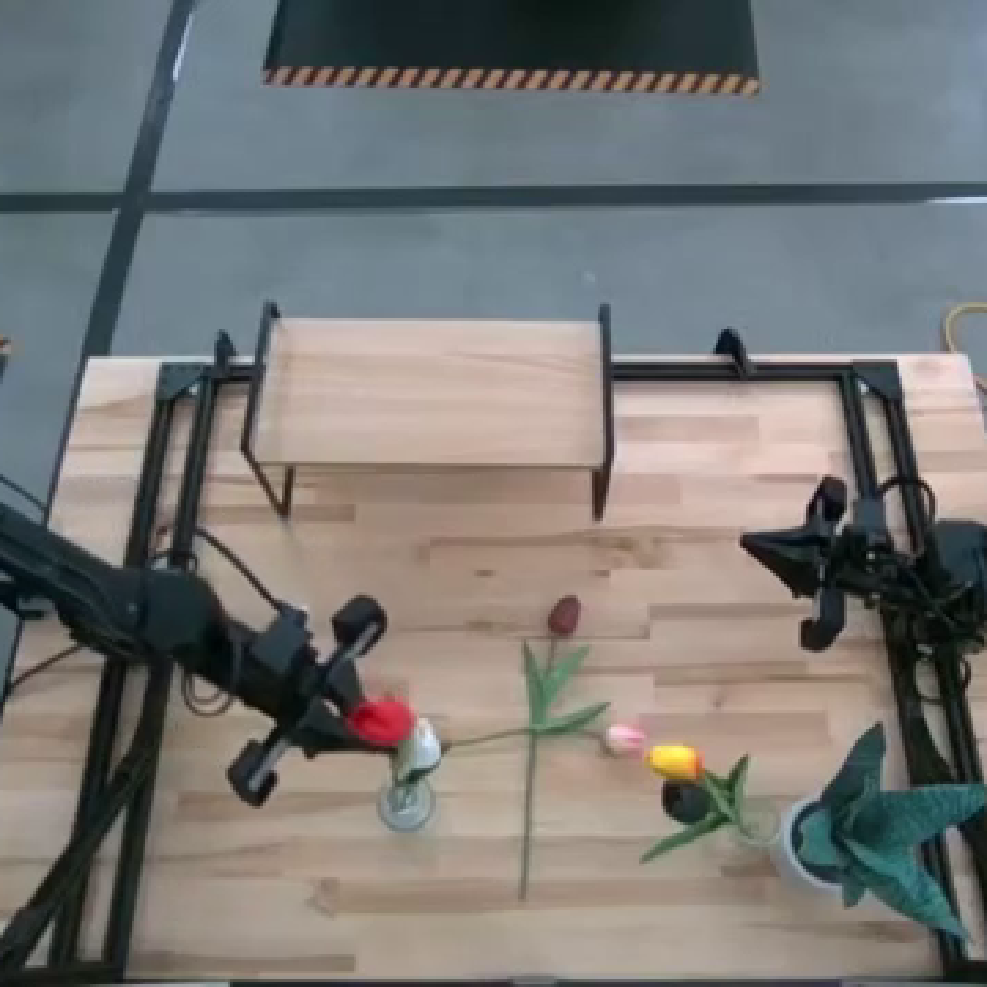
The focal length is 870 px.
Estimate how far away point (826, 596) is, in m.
0.816
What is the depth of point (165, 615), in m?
0.653
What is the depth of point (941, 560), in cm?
78.8
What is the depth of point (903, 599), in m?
0.854
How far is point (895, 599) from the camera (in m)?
0.857
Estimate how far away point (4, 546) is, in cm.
70.7
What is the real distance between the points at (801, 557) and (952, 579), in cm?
13.4
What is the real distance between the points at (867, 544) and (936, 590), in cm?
8.1
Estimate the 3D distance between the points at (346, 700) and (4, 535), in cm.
31.1
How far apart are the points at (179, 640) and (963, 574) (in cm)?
66.3
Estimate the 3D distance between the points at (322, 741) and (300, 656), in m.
0.070
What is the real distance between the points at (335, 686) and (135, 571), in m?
0.209
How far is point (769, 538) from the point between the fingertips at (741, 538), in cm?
2.7
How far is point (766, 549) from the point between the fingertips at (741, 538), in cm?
2.7
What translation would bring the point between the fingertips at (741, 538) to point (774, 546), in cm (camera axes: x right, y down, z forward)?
2.9, 0.7, -1.5
